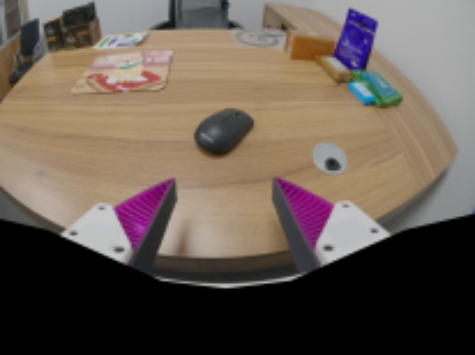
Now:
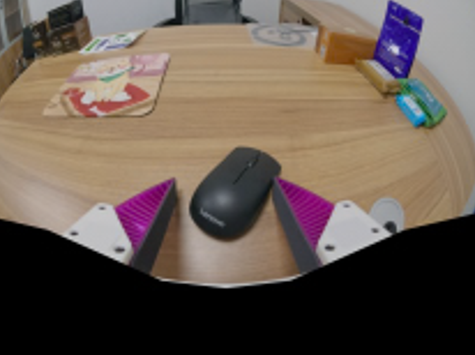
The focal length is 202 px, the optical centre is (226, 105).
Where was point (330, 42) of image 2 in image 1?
[295, 44]
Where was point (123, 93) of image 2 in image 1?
[141, 76]
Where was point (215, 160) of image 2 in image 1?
[209, 113]
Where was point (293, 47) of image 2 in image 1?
[268, 47]
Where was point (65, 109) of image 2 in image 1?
[93, 88]
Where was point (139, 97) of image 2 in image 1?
[154, 79]
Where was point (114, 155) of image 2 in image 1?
[140, 113]
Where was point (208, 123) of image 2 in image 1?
[204, 94]
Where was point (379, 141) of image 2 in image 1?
[325, 110]
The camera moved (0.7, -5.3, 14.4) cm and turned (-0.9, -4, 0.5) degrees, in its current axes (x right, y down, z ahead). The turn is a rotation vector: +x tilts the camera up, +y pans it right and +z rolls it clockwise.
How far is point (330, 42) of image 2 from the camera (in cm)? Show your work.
Match in image 1: (295, 44)
Lens distortion: too large to triangulate
Depth ≈ 38.9 cm
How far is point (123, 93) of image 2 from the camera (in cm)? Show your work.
Match in image 1: (141, 76)
Lens distortion: too large to triangulate
Depth ≈ 32.2 cm
